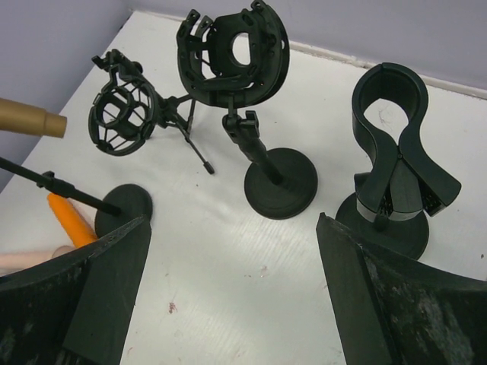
Suppose the picture is rotated 360 degrees. Which side of the gripper would the gold microphone then be on, right or left?
Answer:
Left.
Measured horizontally, which side edge of the photo is a shorter distance from the gold microphone: left or right?
Answer:
Left.
